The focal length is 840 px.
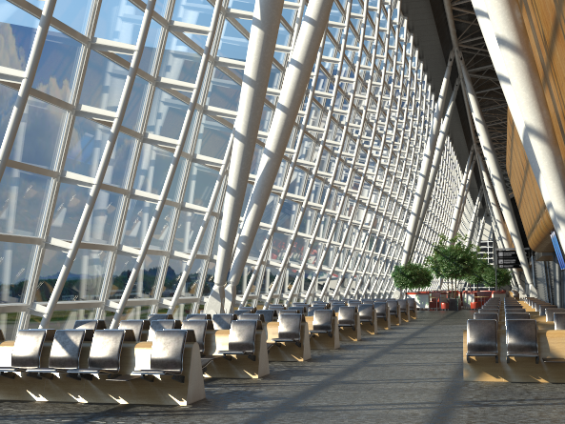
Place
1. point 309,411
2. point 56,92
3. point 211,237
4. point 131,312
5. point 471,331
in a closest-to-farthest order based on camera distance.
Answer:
point 309,411 → point 471,331 → point 56,92 → point 131,312 → point 211,237

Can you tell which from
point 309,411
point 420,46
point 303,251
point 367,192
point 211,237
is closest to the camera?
point 309,411

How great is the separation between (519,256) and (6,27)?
40.4 m

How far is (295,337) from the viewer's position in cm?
1558

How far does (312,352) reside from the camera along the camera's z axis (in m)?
17.7

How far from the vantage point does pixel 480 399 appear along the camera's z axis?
10.0 metres

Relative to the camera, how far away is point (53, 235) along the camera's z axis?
46.0 ft

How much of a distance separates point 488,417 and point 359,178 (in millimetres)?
30540

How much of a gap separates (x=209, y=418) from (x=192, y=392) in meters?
1.28

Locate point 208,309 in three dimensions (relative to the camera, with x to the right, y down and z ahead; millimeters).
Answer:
(-1609, 2104, 18041)

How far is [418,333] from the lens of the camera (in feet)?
79.3

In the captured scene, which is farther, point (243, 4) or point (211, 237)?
point (211, 237)

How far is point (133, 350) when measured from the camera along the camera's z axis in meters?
10.1

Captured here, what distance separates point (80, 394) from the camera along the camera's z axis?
10.1m

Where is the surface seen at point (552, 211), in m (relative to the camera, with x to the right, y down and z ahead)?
(5.53, -0.01, 17.51)

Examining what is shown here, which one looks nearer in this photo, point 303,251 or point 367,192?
point 303,251

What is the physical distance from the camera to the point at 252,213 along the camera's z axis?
1908 centimetres

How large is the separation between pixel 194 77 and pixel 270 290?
11338 mm

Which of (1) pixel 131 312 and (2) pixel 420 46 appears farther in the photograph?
(2) pixel 420 46

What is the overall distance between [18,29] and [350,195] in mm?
26173

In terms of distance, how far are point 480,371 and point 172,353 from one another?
4.73 metres

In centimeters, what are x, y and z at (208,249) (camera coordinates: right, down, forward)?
(-191, 96, 2144)

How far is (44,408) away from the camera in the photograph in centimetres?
952
